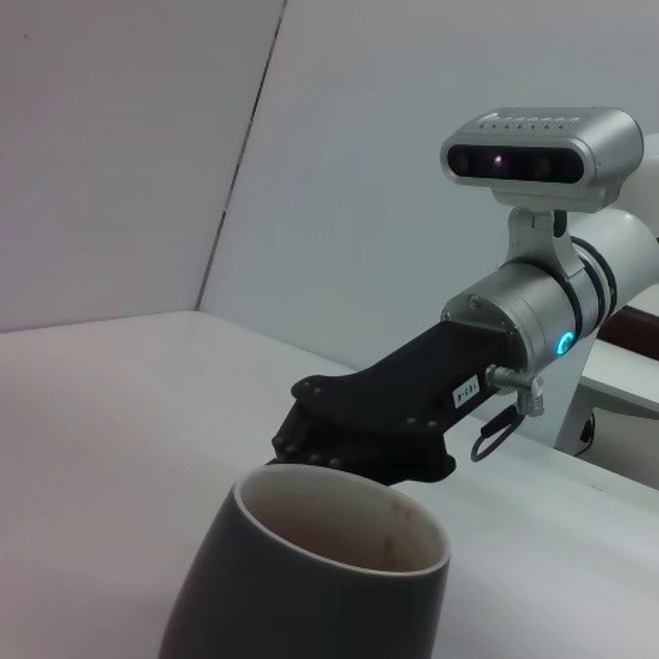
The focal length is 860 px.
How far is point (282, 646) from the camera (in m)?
0.265
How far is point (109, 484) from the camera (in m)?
0.461
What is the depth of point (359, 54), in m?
0.827
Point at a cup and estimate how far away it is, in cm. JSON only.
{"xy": [316, 579], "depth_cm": 26.2}
